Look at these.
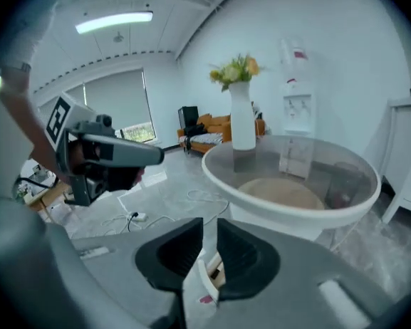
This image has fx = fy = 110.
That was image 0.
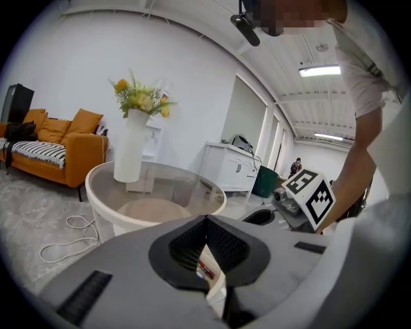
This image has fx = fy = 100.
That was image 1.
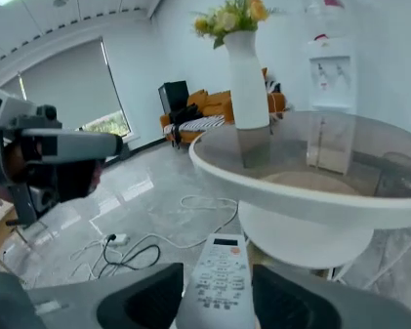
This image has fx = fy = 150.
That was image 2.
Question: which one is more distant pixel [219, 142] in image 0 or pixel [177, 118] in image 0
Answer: Pixel [177, 118] in image 0.

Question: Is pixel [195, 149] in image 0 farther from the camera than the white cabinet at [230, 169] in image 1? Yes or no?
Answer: Yes.

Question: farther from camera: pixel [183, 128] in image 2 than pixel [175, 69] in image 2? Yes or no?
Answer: No.

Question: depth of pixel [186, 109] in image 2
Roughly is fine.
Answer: 1.9 m.

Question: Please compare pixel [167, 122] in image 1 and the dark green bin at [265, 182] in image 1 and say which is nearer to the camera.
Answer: Pixel [167, 122] in image 1.

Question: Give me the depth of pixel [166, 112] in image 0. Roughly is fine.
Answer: 2.9 m.

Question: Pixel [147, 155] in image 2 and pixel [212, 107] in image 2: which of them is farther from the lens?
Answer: Pixel [147, 155] in image 2.

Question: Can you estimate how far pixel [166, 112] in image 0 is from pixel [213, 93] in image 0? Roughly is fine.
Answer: 1.6 m.

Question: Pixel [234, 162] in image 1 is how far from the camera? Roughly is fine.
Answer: 1.4 m.

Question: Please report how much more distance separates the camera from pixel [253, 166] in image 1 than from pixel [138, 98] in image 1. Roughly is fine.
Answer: 1.4 m.

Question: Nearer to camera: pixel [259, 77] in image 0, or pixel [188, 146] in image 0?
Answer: Pixel [259, 77] in image 0.

